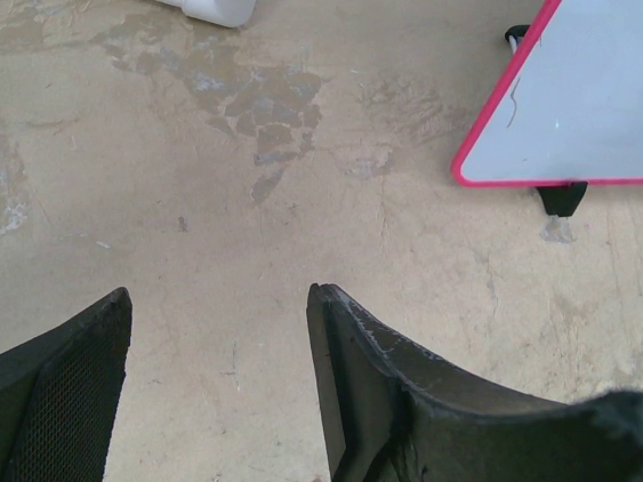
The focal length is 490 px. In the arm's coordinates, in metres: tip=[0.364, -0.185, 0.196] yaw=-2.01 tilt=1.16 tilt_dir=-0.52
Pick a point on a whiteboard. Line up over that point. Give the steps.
Whiteboard: at (608, 110)
Where the gripper would land: (188, 331)
Gap right in the image ≈ 0.266 m
Gap up in the image ≈ 0.142 m
Image right, in the arm's axes = (cos(yaw), sin(yaw)) = (cos(-2.01), sin(-2.01)) = (-0.425, -0.905)
Image up, in the arm's axes = (-sin(yaw), cos(yaw)) = (0.905, -0.425)
Move = gap right · image right + gap up · image up = 0.266 · (-0.425, -0.905) + 0.142 · (0.905, -0.425) = (0.015, -0.301) m
New position = tip + move = (0.364, -0.185) + (0.015, -0.301) = (0.379, -0.486) m
Distance to move = √(0.015² + (-0.301)²) = 0.301 m
Lined up to begin with (within 0.02 m)? 0.301 ≥ 0.02, so no
